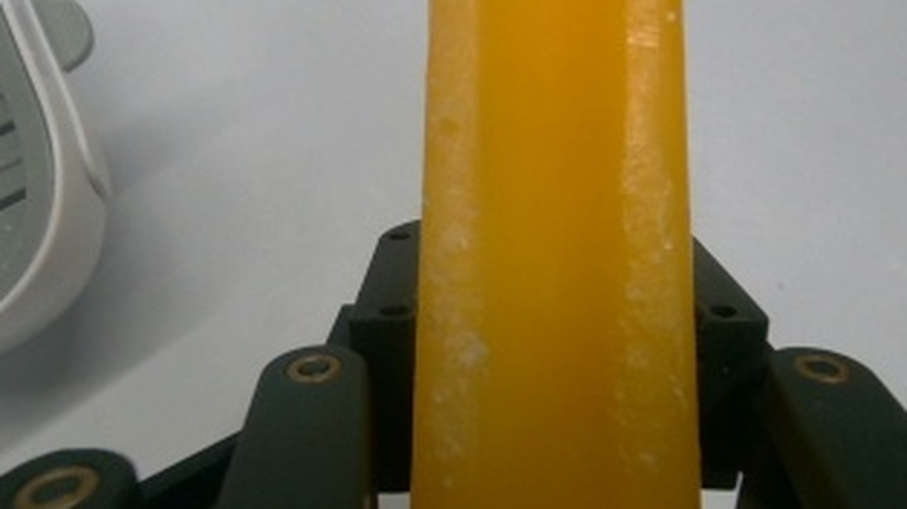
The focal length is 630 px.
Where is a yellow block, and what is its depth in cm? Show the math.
Position in the image: (556, 452)
Endpoints: (420, 286), (691, 286)
Apparent size = 691 - 420 = 271 px
Actual size ≈ 3.2 cm
Depth = focal length × actual size / apparent size = 630 × 3.2 / 271 = 7.4 cm
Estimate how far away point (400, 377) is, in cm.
8.6
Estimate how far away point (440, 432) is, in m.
0.072
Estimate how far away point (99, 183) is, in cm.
14.5
